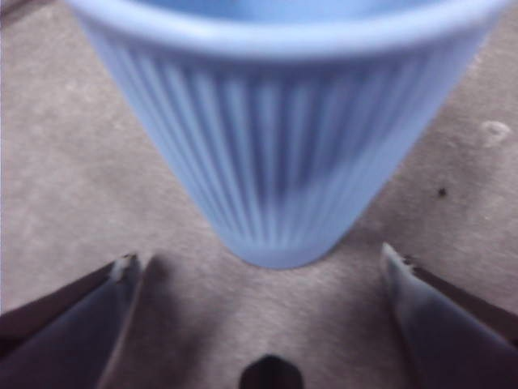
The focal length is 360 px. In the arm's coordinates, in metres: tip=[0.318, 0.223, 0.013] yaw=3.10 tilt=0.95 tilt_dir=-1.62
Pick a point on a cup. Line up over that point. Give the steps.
Cup: at (283, 146)
Where the gripper would land: (265, 263)
Offset right in the image ≈ 0.001 m
Offset up in the image ≈ -0.017 m (as if seen from straight overhead; perspective puts the point's pixel above the landing spot)
Image right, in the arm's axes = (cos(yaw), sin(yaw)) = (cos(3.10), sin(3.10)) = (-0.999, 0.042)
Image up, in the arm's axes = (-sin(yaw), cos(yaw)) = (-0.042, -0.999)
Move = offset right × image right + offset up × image up = 0.001 × (-0.999, 0.042) + (-0.017) × (-0.042, -0.999) = (0.000, 0.017) m
Target = tip + move = (0.318, 0.223) + (0.000, 0.017) = (0.318, 0.240) m
Distance to move = √(0.000² + 0.017²) = 0.017 m
Lined up before moving (within 0.02 m)? 0.017 < 0.02, so yes
